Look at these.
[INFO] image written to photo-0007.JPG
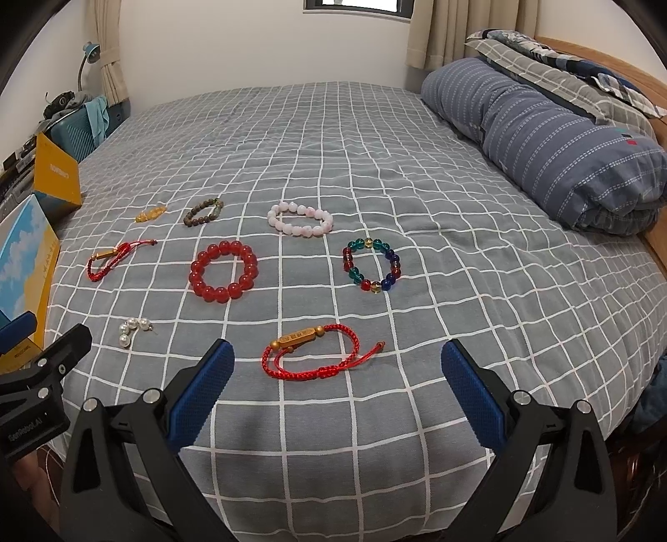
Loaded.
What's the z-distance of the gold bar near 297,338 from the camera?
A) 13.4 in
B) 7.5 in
B
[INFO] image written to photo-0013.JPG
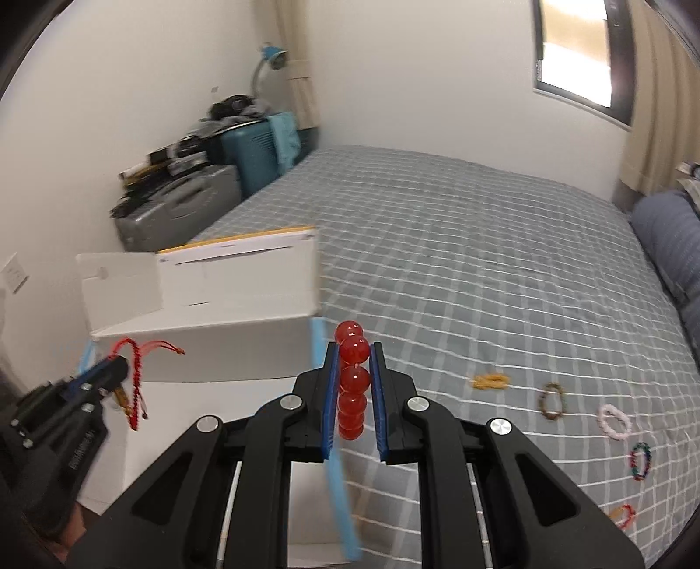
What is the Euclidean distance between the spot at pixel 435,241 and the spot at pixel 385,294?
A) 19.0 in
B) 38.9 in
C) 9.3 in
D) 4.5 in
C
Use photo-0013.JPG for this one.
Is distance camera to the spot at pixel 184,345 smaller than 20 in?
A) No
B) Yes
B
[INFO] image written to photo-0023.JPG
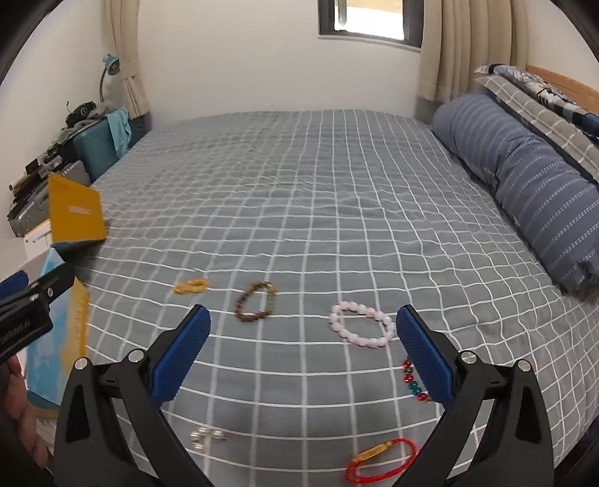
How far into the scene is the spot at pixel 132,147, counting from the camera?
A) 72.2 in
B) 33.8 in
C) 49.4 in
B
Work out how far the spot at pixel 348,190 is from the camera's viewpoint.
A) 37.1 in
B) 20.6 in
B
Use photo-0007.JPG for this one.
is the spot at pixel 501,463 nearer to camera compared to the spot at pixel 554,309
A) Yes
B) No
A
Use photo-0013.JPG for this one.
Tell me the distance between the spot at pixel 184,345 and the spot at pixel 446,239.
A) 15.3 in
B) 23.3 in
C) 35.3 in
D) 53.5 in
B
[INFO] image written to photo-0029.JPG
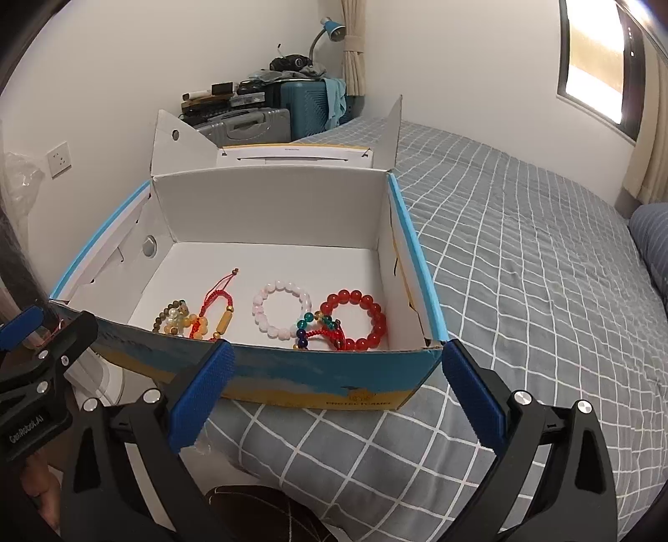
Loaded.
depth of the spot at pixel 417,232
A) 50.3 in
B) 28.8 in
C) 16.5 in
C
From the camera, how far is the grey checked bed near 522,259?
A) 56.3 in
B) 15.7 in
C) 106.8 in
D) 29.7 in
B
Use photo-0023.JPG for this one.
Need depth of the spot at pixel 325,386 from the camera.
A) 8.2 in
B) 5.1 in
A
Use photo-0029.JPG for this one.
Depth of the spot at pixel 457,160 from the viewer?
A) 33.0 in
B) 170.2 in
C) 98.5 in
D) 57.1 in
A
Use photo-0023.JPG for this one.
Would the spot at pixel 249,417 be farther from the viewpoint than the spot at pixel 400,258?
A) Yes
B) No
B
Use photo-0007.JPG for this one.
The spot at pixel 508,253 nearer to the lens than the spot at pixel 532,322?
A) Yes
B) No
B
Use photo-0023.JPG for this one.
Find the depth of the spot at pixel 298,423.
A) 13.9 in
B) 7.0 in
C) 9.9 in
B
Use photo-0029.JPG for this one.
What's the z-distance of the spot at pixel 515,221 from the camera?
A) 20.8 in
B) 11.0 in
A
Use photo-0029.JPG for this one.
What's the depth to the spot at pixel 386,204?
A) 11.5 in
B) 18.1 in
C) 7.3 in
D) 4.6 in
A
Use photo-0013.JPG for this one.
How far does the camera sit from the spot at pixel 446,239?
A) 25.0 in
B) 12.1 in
A
